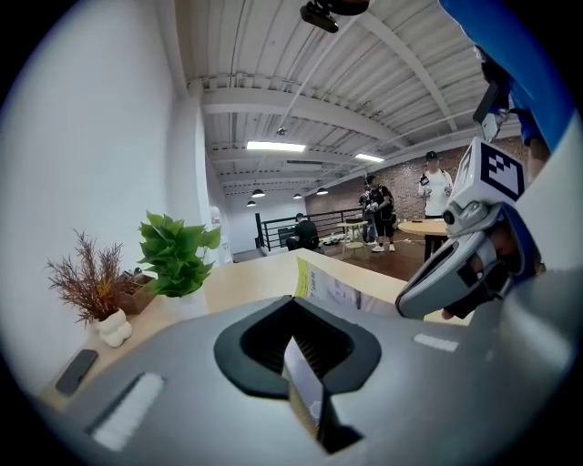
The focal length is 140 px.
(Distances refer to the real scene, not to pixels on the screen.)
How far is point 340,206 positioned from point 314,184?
4.212ft

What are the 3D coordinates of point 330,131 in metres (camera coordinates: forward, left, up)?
(2.889, -1.003, 2.435)

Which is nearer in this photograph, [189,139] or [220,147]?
[189,139]

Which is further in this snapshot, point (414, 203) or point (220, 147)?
point (414, 203)

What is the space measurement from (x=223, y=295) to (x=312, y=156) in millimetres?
4414

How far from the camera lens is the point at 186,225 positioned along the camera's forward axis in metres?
1.106

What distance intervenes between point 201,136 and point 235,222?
3869mm

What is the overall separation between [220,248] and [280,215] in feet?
11.657

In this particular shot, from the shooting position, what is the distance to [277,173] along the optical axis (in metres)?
4.860

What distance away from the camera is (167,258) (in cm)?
25.1

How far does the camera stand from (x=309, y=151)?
3869 millimetres

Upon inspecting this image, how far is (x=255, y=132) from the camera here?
2.629 m

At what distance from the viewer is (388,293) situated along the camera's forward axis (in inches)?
12.49

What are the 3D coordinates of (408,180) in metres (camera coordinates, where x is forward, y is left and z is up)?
(3.543, -3.902, 1.635)

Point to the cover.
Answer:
(313, 282)

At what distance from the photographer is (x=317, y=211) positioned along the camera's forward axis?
525.7 centimetres

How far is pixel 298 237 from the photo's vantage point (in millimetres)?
2933

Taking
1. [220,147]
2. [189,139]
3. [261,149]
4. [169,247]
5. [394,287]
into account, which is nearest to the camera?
[169,247]
